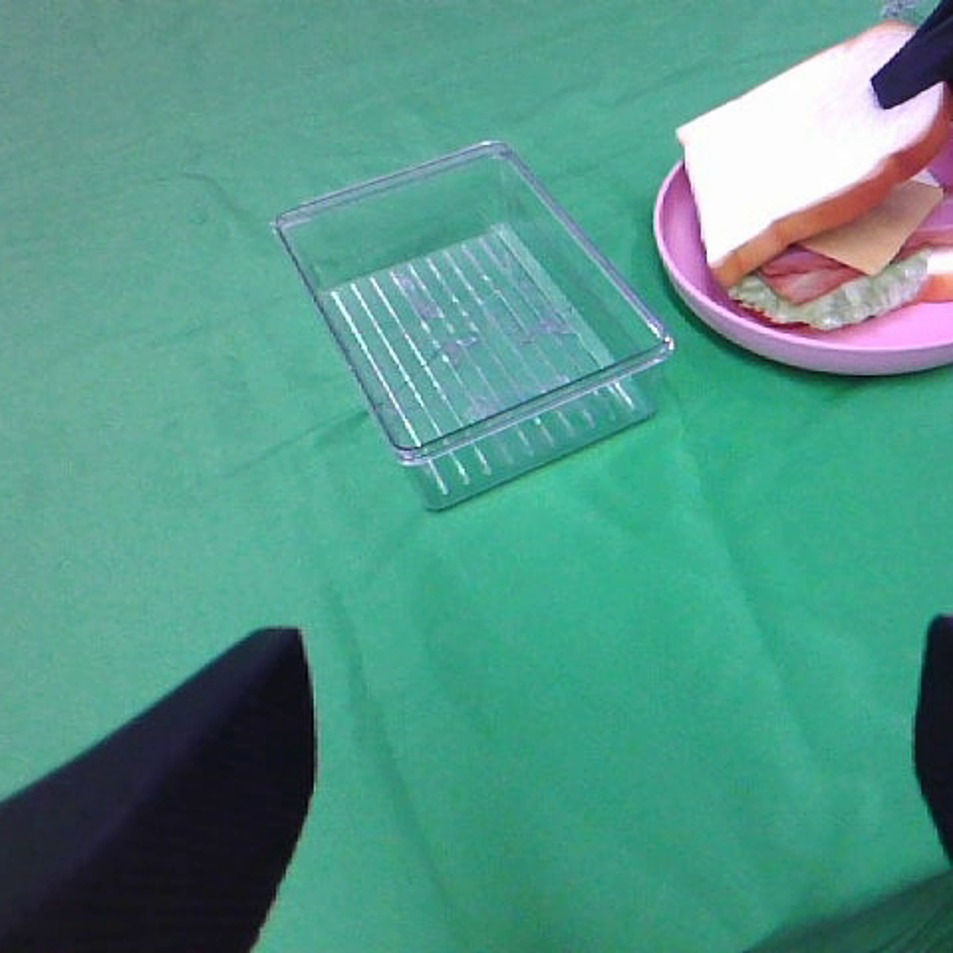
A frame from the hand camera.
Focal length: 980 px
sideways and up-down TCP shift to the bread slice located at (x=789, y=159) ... 92 millimeters to the right, 27 millimeters up
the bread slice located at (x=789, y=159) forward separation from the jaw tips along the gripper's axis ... 392 millimeters
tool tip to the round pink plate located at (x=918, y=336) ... 409 millimeters
